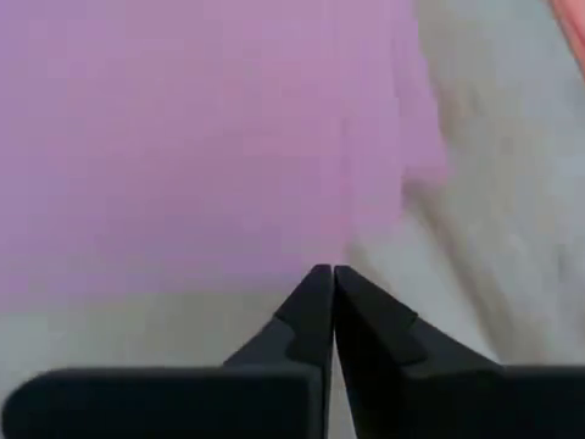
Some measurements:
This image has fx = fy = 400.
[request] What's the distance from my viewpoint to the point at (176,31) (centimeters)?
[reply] 14.0 cm
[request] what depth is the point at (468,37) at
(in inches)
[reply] 6.0 in
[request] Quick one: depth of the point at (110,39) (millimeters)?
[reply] 137 mm
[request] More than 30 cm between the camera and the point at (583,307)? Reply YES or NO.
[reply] NO
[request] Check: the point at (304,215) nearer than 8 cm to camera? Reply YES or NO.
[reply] NO
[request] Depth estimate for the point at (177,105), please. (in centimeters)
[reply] 13.7 cm
